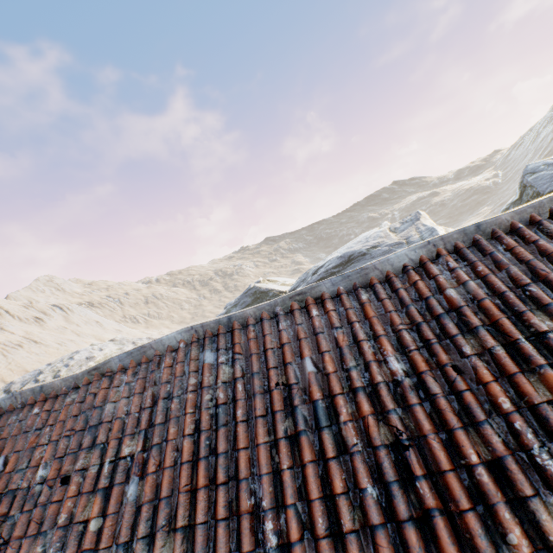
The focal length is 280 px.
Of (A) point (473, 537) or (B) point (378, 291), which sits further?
(B) point (378, 291)

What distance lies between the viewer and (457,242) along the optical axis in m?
2.92

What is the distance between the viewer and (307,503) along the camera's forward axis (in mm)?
2027

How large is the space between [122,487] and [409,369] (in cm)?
287

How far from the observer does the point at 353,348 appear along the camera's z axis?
2668 millimetres

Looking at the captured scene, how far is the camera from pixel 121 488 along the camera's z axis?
260 cm

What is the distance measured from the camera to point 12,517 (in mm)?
2812

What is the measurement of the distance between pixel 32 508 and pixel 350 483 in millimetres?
3243

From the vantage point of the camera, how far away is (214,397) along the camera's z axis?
2854 mm

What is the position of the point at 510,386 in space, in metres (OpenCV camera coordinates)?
(1.72, 0.81, 2.04)

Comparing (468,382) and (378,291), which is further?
(378,291)

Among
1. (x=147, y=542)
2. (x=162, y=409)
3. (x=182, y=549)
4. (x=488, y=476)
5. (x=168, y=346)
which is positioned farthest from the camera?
(x=168, y=346)

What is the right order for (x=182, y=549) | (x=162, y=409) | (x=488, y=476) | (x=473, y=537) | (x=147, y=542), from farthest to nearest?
(x=162, y=409), (x=147, y=542), (x=182, y=549), (x=488, y=476), (x=473, y=537)

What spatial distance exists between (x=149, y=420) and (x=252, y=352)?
1.32 m

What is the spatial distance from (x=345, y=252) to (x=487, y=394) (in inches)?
736

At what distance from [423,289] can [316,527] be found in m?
2.15

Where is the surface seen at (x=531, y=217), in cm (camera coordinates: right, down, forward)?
(259, -60, 280)

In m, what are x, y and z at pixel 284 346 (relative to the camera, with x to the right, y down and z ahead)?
(0.09, 0.74, 2.89)

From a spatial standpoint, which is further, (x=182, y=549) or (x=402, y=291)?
(x=402, y=291)

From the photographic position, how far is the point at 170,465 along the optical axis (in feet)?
8.30

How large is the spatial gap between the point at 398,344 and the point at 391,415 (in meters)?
0.65

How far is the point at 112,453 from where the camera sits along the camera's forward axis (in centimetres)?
285

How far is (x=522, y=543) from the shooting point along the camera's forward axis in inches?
60.6
